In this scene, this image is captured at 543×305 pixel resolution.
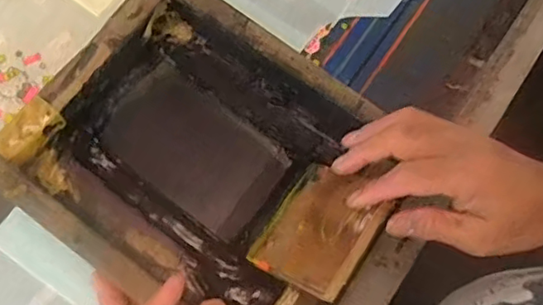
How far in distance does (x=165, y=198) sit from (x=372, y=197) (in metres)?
0.189

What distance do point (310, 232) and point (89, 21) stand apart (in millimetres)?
310

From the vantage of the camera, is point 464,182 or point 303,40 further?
point 303,40

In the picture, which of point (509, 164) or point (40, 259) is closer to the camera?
point (509, 164)

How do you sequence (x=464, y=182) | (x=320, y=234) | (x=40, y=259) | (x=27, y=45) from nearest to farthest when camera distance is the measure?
1. (x=464, y=182)
2. (x=320, y=234)
3. (x=40, y=259)
4. (x=27, y=45)

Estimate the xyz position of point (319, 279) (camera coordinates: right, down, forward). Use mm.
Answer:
(35, 92, 421)

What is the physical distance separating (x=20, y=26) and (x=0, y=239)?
0.211 metres

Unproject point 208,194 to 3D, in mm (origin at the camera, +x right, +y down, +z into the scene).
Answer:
(-59, 39, 536)

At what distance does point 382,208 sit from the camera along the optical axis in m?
0.431

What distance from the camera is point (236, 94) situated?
549 mm

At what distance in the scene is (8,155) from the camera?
1.525 feet

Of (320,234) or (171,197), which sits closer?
(320,234)

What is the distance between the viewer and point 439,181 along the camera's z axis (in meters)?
0.400

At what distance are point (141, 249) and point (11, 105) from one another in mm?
193

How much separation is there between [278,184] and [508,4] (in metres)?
0.393

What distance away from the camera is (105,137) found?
528mm

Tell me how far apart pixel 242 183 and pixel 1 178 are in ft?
0.662

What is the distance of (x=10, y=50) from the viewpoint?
56.3 centimetres

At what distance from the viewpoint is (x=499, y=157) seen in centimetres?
40.3

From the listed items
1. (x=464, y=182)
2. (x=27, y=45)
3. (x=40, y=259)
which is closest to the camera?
(x=464, y=182)

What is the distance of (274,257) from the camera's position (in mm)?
462

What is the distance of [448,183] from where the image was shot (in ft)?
1.308

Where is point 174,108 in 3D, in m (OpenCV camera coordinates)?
(-0.091, -0.041, 0.542)
